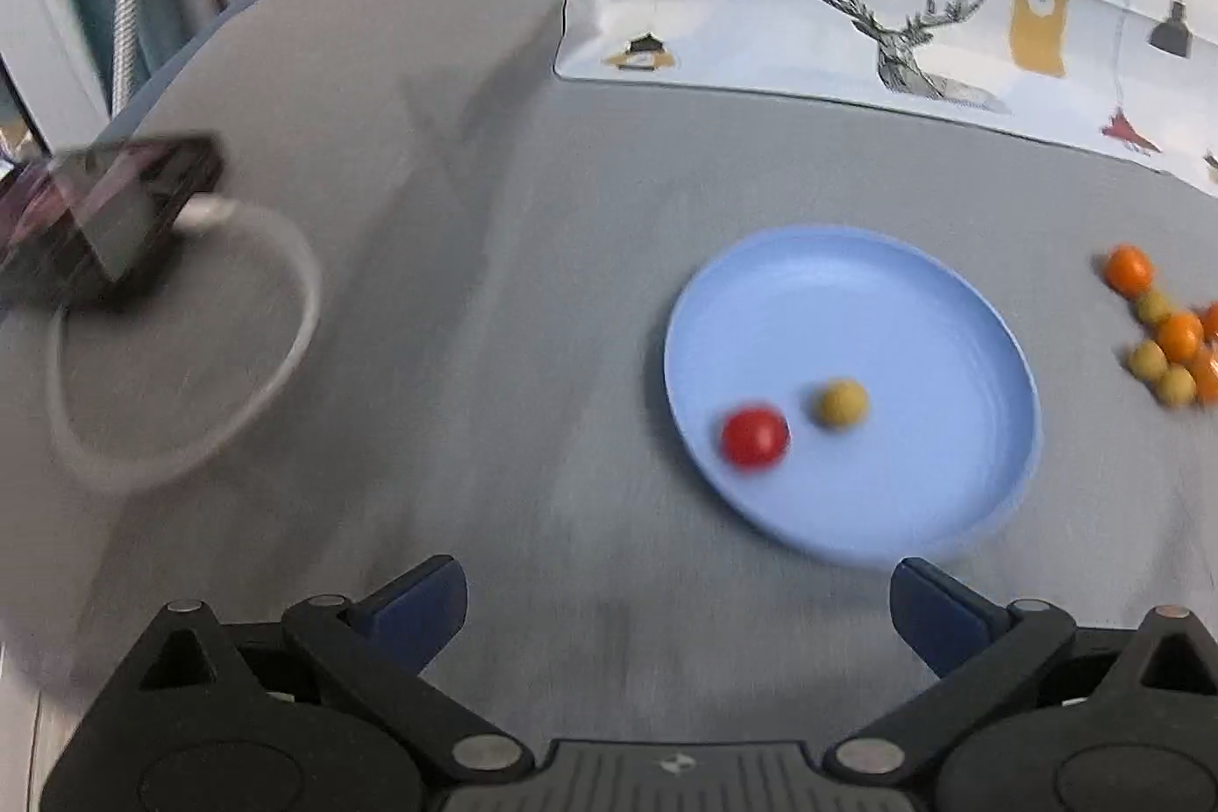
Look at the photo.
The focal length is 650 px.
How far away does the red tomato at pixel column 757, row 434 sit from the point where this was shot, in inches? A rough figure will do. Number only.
11
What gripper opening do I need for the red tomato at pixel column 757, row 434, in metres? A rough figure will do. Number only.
0.03
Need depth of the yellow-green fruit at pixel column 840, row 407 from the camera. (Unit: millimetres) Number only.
310
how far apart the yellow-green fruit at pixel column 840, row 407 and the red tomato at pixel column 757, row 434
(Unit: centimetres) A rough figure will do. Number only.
5
